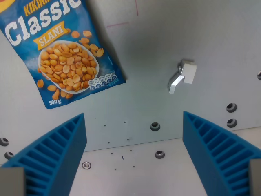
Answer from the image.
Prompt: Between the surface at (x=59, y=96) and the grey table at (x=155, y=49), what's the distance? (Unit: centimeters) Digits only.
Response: 16.6

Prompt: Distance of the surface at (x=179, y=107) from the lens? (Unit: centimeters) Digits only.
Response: 41.6

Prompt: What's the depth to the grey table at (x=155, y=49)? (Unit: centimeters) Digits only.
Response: 37.6

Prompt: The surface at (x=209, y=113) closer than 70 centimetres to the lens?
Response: Yes.

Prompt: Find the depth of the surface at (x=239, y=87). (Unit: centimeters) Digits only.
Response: 40.4

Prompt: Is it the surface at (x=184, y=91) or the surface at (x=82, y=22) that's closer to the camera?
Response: surface at (x=82, y=22)

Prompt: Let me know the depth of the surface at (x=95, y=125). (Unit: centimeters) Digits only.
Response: 42.9

